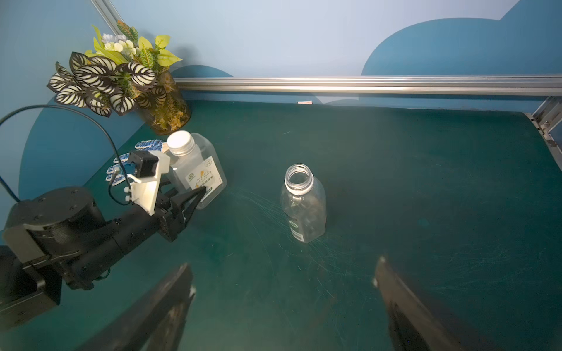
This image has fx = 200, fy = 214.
Current distance from fingertips to the rectangular bottle @ (210,176)? No need to be exact. Write numbers in words.
=> Thirty-four centimetres.
Could you work out how far sideways the hand needs to shift to line up with the round bottle @ (304,204)? No need to be exact. Write numbers in words.
=> Right by three centimetres.
How much more forward travel do the fingers need to be level with the white cap? No need to be exact. Write numbers in words.
=> Twenty-six centimetres.
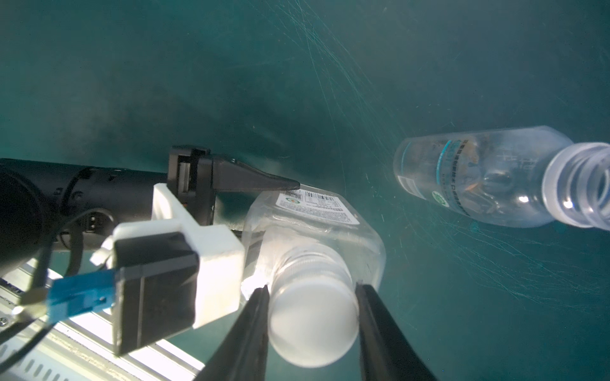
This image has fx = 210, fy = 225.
Current distance from fingertips to the rectangular bottle @ (317,213)? No need to be exact. Write numbers in words.
=> Six centimetres.
Could you work out how far sideways the hand needs to shift to line up with the round bottle @ (478,184)? No need to be exact. Write numbers in words.
=> Right by twelve centimetres.
How much more forward travel do the fingers need to be level with the round bottle @ (478,184)? No need to be exact. Write numbers in words.
=> Seven centimetres.
